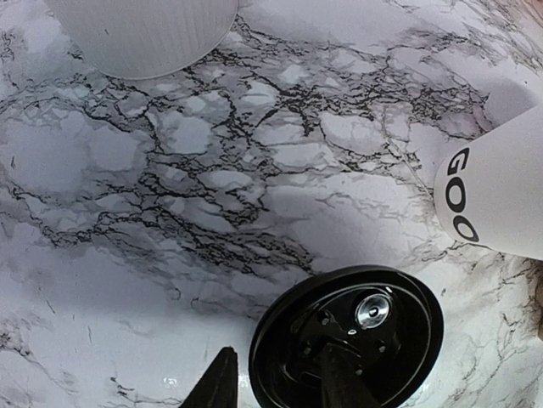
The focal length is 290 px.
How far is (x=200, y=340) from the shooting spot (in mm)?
137

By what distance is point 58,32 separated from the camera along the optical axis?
135 millimetres

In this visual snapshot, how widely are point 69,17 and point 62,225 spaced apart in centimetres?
10.9

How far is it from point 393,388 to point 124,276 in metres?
0.152

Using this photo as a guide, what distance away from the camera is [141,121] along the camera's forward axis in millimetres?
141

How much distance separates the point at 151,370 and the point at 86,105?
156 millimetres

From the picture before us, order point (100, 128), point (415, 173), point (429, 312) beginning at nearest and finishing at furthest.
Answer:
point (429, 312) → point (100, 128) → point (415, 173)

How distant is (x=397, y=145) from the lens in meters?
0.159

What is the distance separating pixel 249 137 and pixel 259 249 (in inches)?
2.31

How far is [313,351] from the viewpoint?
4.69 inches

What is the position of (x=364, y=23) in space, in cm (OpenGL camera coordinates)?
(6.1, 12.9, -16.4)

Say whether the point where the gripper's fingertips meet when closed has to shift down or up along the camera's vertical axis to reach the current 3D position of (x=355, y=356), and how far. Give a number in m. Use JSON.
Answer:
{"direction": "down", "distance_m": 0.020}

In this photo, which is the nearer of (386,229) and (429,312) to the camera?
(429,312)

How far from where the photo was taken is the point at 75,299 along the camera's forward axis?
0.422 ft

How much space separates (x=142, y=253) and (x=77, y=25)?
0.387 feet

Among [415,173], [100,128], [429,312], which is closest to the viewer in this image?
[429,312]

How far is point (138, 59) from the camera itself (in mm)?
122

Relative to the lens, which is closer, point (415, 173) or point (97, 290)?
point (97, 290)

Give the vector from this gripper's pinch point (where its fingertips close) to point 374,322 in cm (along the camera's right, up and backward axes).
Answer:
(4.5, 0.0, -2.9)

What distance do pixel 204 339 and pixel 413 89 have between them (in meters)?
0.198

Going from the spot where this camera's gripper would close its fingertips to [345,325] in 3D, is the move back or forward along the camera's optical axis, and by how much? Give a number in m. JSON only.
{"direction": "forward", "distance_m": 0.028}

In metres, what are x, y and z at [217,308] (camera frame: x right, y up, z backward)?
(-0.030, -0.051, -0.139)

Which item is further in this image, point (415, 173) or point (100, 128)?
point (415, 173)

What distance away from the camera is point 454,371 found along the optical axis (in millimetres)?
156

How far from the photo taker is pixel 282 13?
0.156m

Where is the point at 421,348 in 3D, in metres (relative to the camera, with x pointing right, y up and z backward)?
(0.071, -0.069, -0.118)

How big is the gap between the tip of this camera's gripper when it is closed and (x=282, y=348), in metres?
0.018
